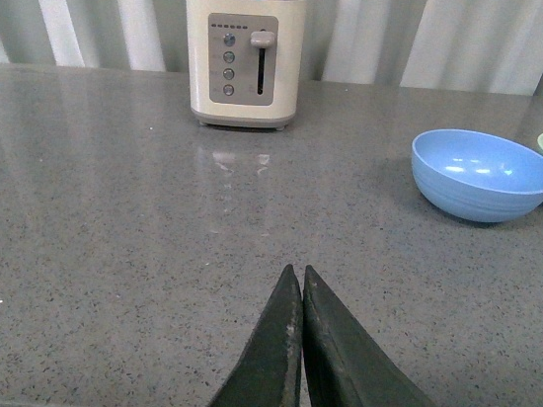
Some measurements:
The spot at column 77, row 219 further away than the spot at column 388, row 325? Yes or no? Answer: yes
The spot at column 370, row 170 further away than the spot at column 43, row 245? Yes or no? Answer: yes
The spot at column 318, row 157 further away than the spot at column 105, row 102? Yes or no? Answer: no
Need depth of the spot at column 253, row 294 from the camera. No need to be exact. Answer: about 30 cm
Give an estimate of the distance between the spot at column 388, row 325 and the spot at column 105, row 102. No need to be exact. Answer: about 56 cm
Based on this photo, what's the distance between the spot at column 253, row 294 and the spot at column 77, row 219? No need to be exact. Answer: about 19 cm
